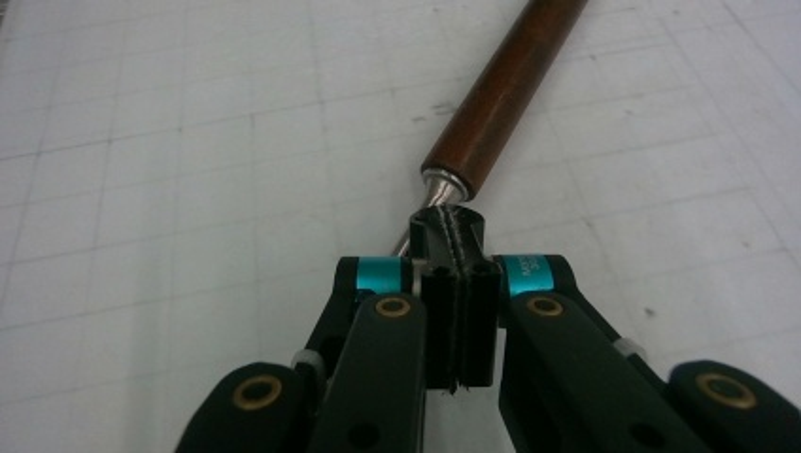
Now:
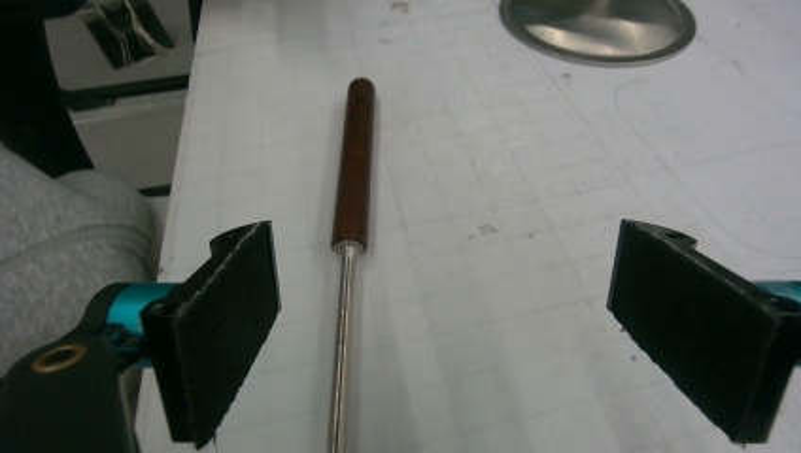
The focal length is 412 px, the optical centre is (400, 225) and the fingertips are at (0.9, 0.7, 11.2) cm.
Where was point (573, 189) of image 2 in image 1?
[585, 52]
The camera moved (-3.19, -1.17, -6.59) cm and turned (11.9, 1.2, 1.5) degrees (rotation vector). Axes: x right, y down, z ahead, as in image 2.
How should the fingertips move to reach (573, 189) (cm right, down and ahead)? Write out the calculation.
Same point in image 1: (585, 52)
Lens distortion: small
Corrected for the turn = (585, 52) rotated by (-11.9, -1.2, -1.5) degrees = (560, 143)
Parallax in y = 143 - 189 = -46 px
Pixels from centre = 143 - 225 = -82 px
Depth = (focal length * move down - pixels from centre * move ahead) / parallax = (412 * (-1.17) - (-82) * (-6.59)) / (-46) = (-482.04 - 540.38) / (-46) = -1022.42 / (-46) = 22.2 cm
Right of the camera = (x - centre x) * depth / focal length = (573 - 400) * 22.2 / 412 = 9.3 cm
Down from the camera = (y - centre y) * depth / focal length = (189 - 225) * 22.2 / 412 = -1.9 cm
Offset = (right, down, depth) - fingertips = (9.3, -1.9, 22.2) - (0.9, 0.7, 11.2) = (8.4, -2.6, 11.0) cm
Would the fingertips close on that exact spot? no
